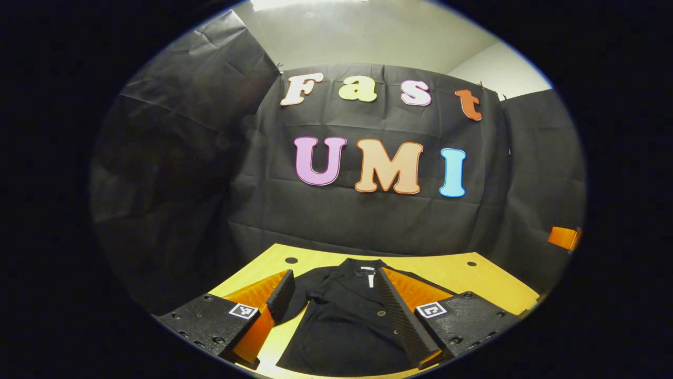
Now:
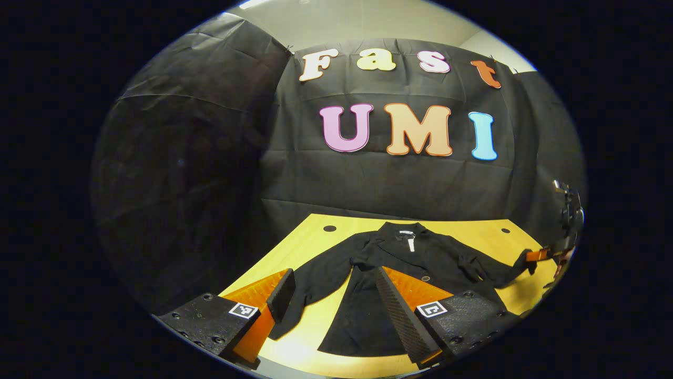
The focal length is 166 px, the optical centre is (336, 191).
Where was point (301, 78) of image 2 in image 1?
[282, 102]
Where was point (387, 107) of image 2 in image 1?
[360, 143]
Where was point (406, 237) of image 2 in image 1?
[366, 273]
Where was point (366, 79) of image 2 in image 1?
[344, 110]
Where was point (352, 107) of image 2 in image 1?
[326, 140]
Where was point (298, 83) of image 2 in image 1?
[279, 107]
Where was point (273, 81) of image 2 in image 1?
[255, 102]
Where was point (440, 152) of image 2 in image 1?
[407, 190]
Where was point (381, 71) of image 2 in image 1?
[361, 102]
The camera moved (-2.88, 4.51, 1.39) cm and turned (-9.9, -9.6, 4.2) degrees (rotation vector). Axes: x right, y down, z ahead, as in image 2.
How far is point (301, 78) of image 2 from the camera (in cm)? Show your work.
Match in image 1: (282, 102)
Lens distortion: too large to triangulate
Depth by eye ≈ 83.2 cm
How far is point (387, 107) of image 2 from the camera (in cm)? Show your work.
Match in image 1: (360, 143)
Lens distortion: too large to triangulate
Depth by eye ≈ 72.1 cm
